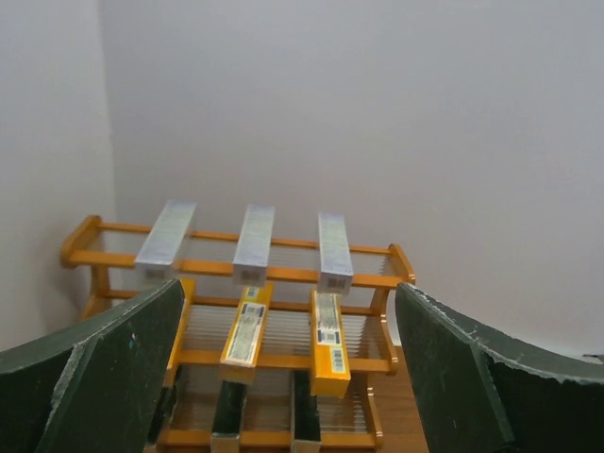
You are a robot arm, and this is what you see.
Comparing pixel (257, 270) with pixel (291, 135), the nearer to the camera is pixel (257, 270).
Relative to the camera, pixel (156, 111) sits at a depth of 619 mm.
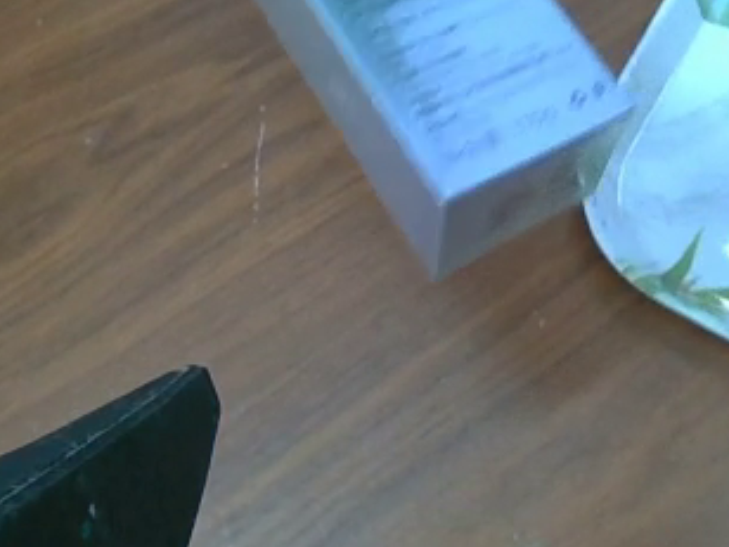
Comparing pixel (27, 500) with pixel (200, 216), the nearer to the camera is pixel (27, 500).
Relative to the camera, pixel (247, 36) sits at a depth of 350 mm.
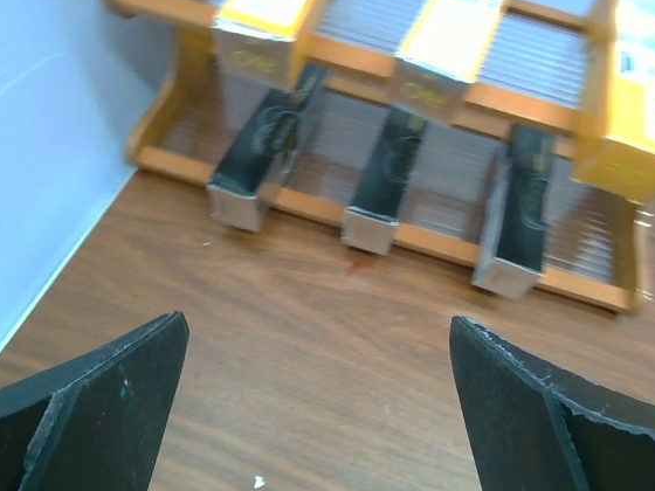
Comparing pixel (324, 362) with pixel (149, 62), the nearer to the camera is pixel (324, 362).
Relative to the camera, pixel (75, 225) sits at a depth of 410 mm.
